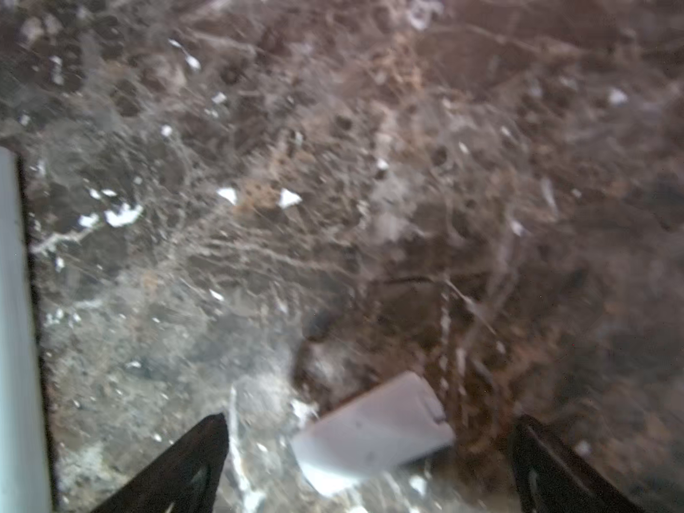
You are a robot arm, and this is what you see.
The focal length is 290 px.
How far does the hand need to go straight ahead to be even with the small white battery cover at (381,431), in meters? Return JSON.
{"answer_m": 0.008}

